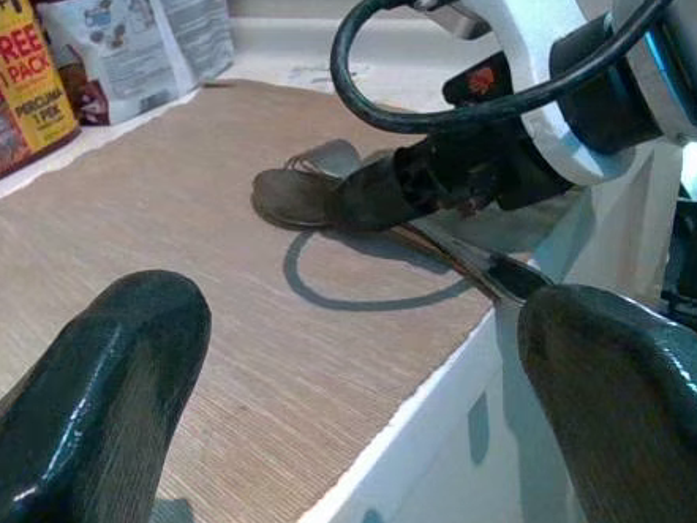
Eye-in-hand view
<question>For this image, determine the depth of point column 667, row 218. Give it in m. Round it. Format: JSON</question>
<answer>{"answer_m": 0.51}</answer>
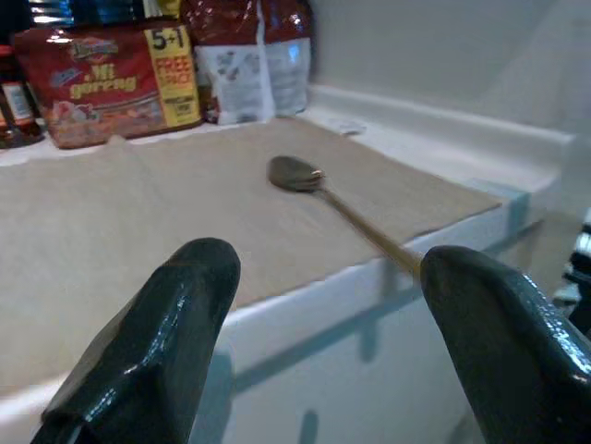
<question>For this image, determine the depth of point column 18, row 281. Give it in m. Round it. Format: JSON</question>
<answer>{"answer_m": 0.21}</answer>
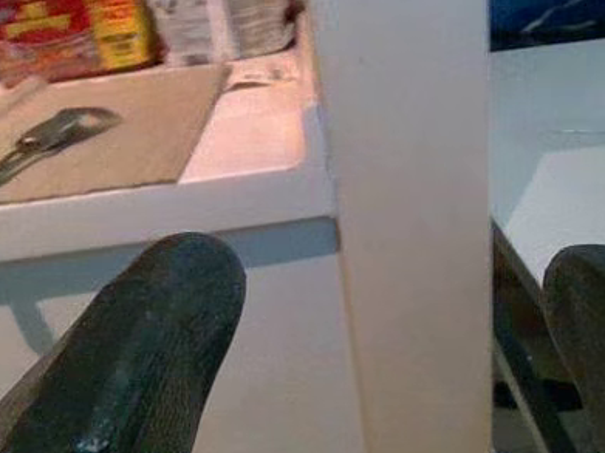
<question>For this image, determine the depth of point column 463, row 319. Give it in m. Round it. Format: JSON</question>
<answer>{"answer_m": 0.42}</answer>
